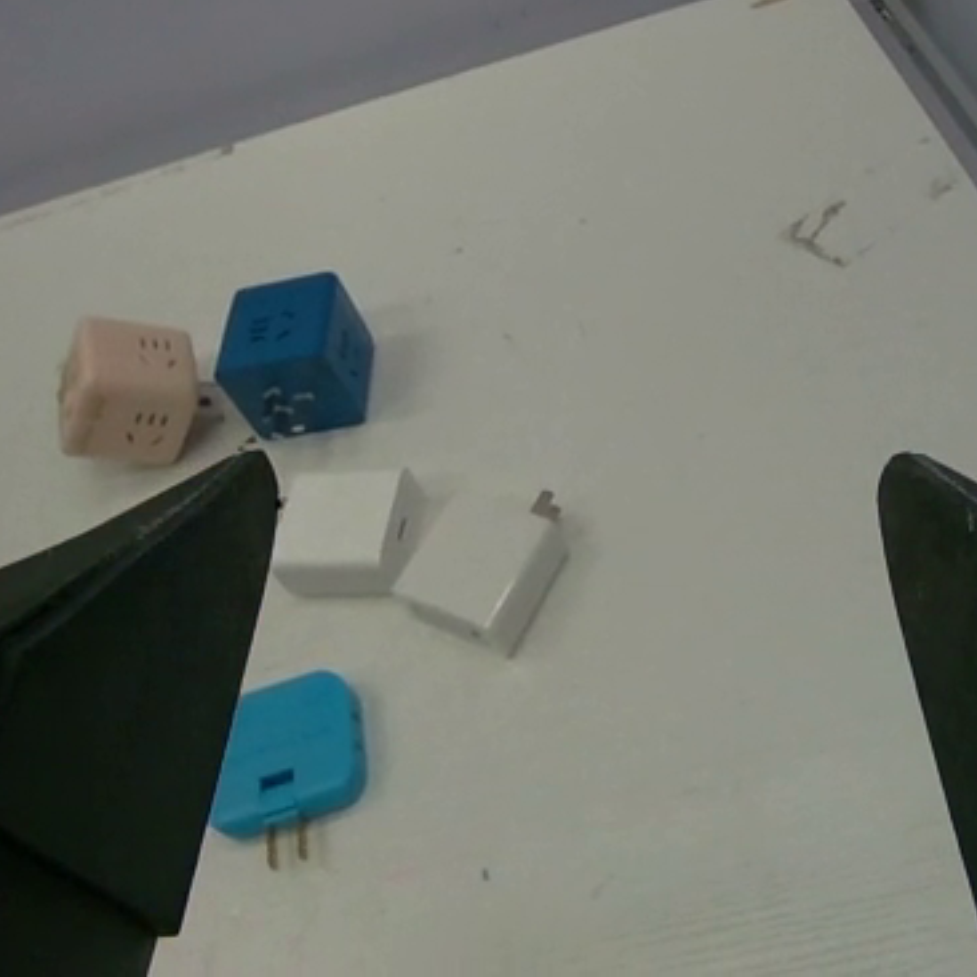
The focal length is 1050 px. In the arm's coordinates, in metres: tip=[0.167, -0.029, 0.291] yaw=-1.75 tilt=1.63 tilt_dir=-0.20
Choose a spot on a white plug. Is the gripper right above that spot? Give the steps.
White plug: at (484, 569)
Where the gripper would land: (782, 965)
Error right in the picture ≈ -0.103 m
Error up in the picture ≈ 0.147 m
Picture right, in the arm's axes = (cos(yaw), sin(yaw)) = (cos(-1.75), sin(-1.75)) = (-0.178, -0.984)
Picture up, in the arm's axes = (-sin(yaw), cos(yaw)) = (0.984, -0.178)
Move = error right · picture right + error up · picture up = -0.103 · (-0.178, -0.984) + 0.147 · (0.984, -0.178) = (0.163, 0.075) m
Goal = tip + move = (0.167, -0.029) + (0.163, 0.075) = (0.330, 0.046) m
Length of the move = √(0.163² + 0.075²) = 0.179 m
Lined up (within 0.02 m)? 0.179 ≥ 0.02, so no
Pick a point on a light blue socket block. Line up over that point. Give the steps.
Light blue socket block: at (292, 764)
Where the gripper would land: (782, 965)
Error right in the picture ≈ -0.184 m
Error up in the picture ≈ 0.077 m
Picture right, in the arm's axes = (cos(yaw), sin(yaw)) = (cos(-1.75), sin(-1.75)) = (-0.178, -0.984)
Picture up, in the arm's axes = (-sin(yaw), cos(yaw)) = (0.984, -0.178)
Move = error right · picture right + error up · picture up = -0.184 · (-0.178, -0.984) + 0.077 · (0.984, -0.178) = (0.109, 0.167) m
Goal = tip + move = (0.167, -0.029) + (0.109, 0.167) = (0.276, 0.138) m
Length of the move = √(0.109² + 0.167²) = 0.199 m
Lined up to begin with (within 0.02 m)? 0.199 ≥ 0.02, so no
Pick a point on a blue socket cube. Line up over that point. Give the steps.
Blue socket cube: at (292, 369)
Where the gripper would land: (782, 965)
Error right in the picture ≈ -0.201 m
Error up in the picture ≈ 0.259 m
Picture right, in the arm's axes = (cos(yaw), sin(yaw)) = (cos(-1.75), sin(-1.75)) = (-0.178, -0.984)
Picture up, in the arm's axes = (-sin(yaw), cos(yaw)) = (0.984, -0.178)
Move = error right · picture right + error up · picture up = -0.201 · (-0.178, -0.984) + 0.259 · (0.984, -0.178) = (0.291, 0.152) m
Goal = tip + move = (0.167, -0.029) + (0.291, 0.152) = (0.458, 0.123) m
Length of the move = √(0.291² + 0.152²) = 0.328 m
Lined up to begin with (within 0.02 m)? 0.328 ≥ 0.02, so no
